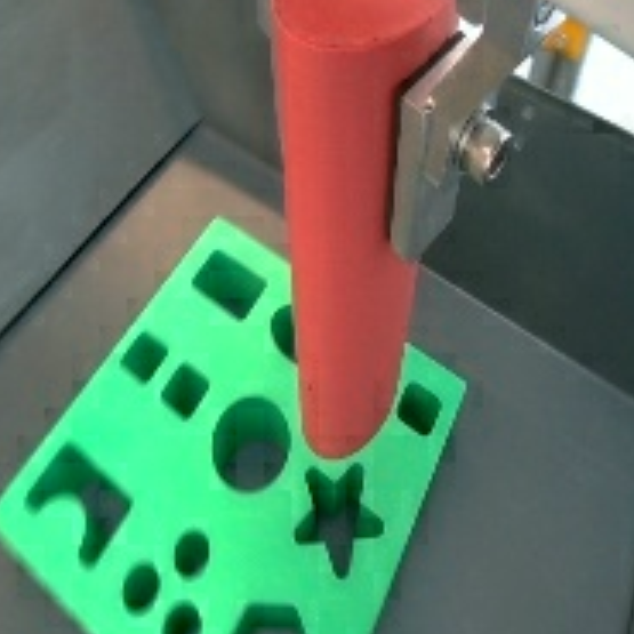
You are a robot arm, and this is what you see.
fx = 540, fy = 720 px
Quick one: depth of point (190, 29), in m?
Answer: 0.521 m, roughly.
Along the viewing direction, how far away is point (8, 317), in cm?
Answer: I'd say 46.2 cm.
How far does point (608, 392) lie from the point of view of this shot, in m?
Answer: The depth is 0.438 m.
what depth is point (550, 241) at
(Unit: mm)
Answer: Its depth is about 420 mm.
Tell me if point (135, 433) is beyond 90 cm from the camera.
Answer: Nope
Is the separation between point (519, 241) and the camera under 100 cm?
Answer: Yep
